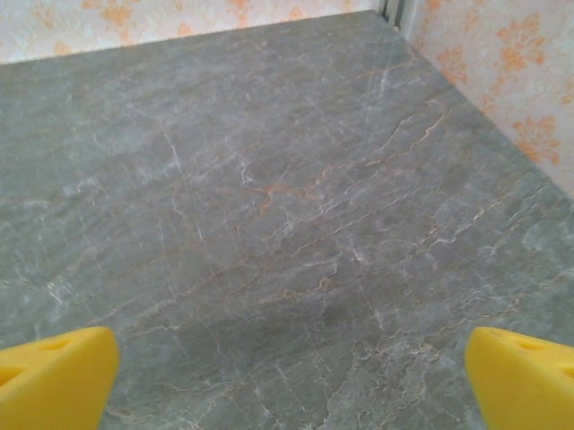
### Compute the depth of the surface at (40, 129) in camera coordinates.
12.0 inches

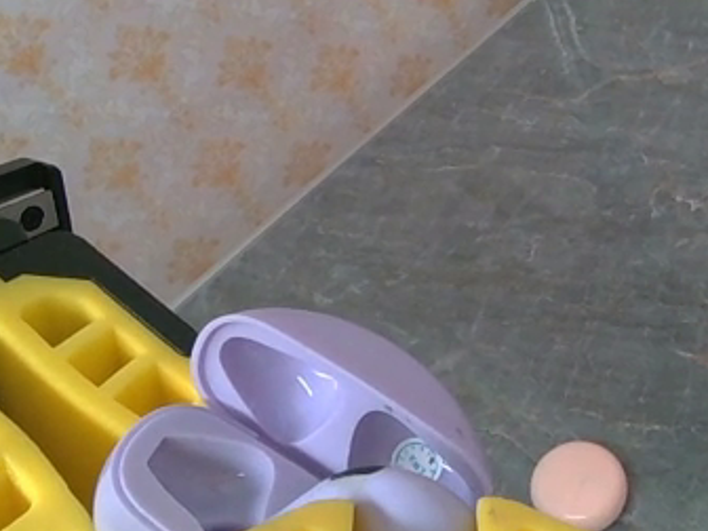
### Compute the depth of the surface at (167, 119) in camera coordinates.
28.3 inches

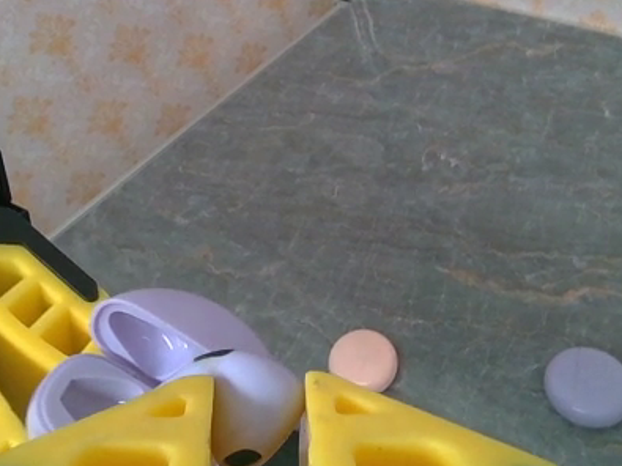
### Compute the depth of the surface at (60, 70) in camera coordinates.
26.3 inches

